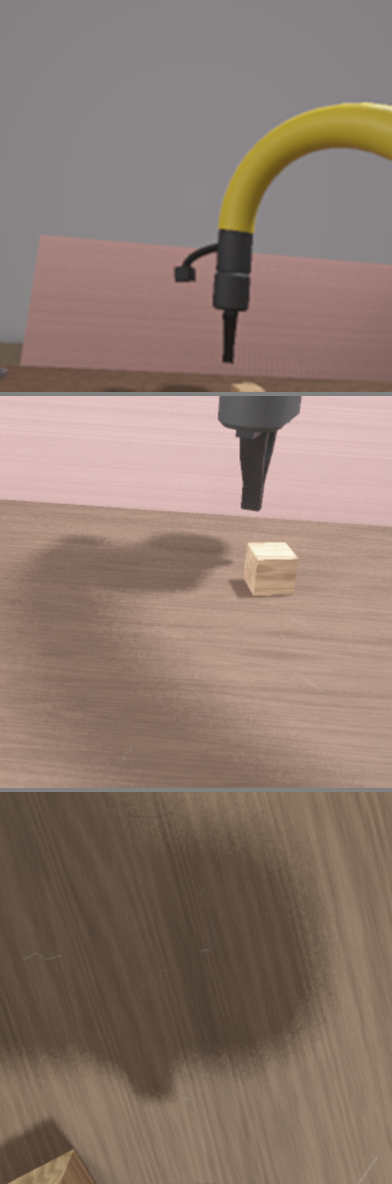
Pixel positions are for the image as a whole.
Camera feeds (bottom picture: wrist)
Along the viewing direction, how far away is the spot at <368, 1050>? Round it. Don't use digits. Seventeen centimetres
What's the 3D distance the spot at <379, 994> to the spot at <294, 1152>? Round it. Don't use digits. Six centimetres
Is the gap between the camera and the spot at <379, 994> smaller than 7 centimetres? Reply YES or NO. NO
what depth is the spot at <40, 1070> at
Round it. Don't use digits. Sixteen centimetres
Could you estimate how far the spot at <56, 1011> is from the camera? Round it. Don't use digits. Sixteen centimetres
